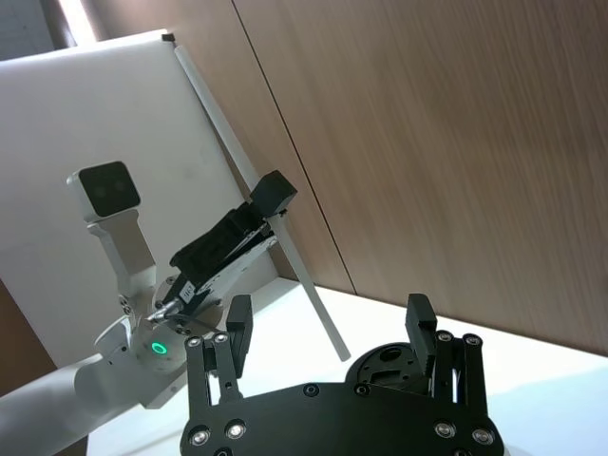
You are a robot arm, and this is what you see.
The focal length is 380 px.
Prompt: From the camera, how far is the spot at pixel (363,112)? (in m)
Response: 0.399m

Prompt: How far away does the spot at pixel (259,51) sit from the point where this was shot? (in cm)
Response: 49.6cm

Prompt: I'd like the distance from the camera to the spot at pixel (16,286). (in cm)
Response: 63.8cm

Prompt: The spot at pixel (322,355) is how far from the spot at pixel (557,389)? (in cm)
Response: 26.7cm

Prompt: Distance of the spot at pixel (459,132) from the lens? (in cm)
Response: 32.1cm

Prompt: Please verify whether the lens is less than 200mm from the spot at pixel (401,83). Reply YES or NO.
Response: NO

